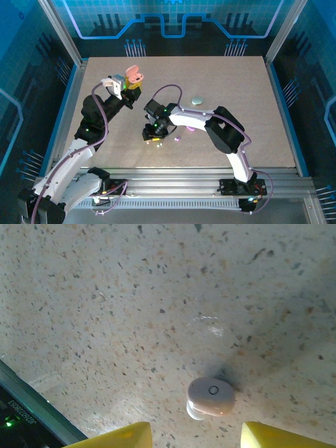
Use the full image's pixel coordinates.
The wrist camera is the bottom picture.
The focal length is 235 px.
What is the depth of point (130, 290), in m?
0.114
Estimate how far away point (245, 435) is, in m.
0.086
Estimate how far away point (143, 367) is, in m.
0.131
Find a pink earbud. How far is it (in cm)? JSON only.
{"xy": [211, 397], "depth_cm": 9.9}
